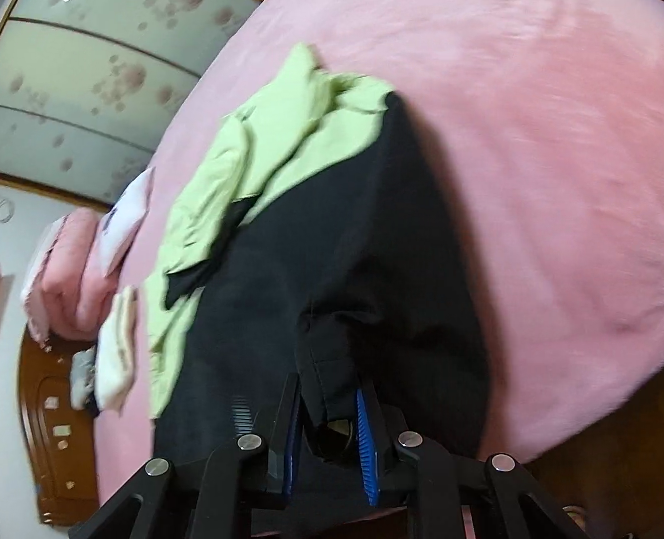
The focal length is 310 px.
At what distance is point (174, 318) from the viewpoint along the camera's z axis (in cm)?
46.0

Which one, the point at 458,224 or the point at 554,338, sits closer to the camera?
the point at 554,338

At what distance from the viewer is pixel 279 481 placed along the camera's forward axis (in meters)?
0.064

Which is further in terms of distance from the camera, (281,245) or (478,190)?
(281,245)

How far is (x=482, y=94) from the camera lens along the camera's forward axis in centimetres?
21.5

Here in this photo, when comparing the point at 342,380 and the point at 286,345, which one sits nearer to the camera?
the point at 342,380

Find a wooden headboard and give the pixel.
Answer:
(54, 440)

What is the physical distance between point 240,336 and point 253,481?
26.3 centimetres

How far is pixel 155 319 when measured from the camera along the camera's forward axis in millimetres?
514

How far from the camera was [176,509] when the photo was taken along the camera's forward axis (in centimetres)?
5.3

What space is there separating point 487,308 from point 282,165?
0.286 metres

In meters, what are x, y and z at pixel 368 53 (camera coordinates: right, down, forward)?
(0.052, -0.292, 0.334)

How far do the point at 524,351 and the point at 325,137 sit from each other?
284mm

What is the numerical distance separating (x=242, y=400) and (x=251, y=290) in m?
0.116

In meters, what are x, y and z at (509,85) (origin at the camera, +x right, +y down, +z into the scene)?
(0.155, -0.166, 0.199)

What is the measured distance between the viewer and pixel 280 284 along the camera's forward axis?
289 millimetres

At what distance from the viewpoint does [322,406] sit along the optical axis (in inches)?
3.91

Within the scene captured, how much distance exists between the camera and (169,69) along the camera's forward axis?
7.252ft
